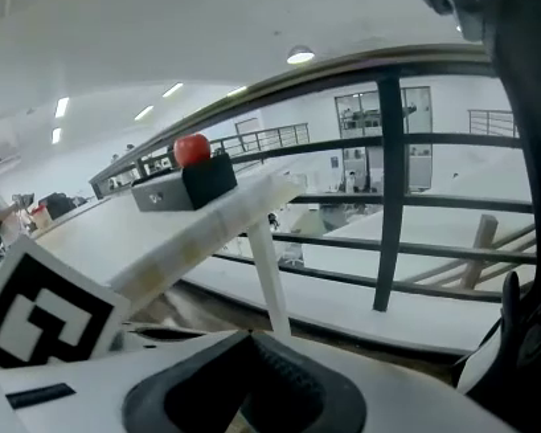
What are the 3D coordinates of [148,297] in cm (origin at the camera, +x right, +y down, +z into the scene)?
(-16.0, 10.6, 22.2)

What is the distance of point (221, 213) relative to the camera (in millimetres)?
348

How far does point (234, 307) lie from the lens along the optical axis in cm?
107.8

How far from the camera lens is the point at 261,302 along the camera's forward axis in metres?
0.970

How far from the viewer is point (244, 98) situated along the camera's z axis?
63.3 cm

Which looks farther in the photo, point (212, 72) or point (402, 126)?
point (212, 72)

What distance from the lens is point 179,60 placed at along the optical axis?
9.278ft

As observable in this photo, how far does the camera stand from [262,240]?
53.7 centimetres

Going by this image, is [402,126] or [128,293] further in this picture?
[402,126]

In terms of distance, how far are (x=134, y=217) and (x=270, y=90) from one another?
54.1cm

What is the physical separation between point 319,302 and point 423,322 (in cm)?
46.1

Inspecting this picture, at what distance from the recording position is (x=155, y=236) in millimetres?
278

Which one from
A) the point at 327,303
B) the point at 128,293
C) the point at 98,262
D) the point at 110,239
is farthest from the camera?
the point at 327,303

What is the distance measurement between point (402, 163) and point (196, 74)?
13.504ft

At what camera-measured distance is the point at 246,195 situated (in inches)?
16.22

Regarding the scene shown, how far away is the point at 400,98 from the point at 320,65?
22.9 centimetres

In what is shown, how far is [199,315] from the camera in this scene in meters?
1.063

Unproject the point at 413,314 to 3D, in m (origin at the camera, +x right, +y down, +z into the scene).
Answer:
(0.606, 0.394, 0.691)

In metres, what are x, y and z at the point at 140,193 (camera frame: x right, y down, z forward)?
(-0.307, -0.058, 0.419)

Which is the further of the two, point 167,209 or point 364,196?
point 364,196

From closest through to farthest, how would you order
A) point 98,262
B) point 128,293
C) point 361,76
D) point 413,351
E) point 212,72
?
point 128,293, point 98,262, point 361,76, point 413,351, point 212,72

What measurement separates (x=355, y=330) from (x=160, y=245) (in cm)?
79.7

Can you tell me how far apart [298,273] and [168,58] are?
388.5 cm
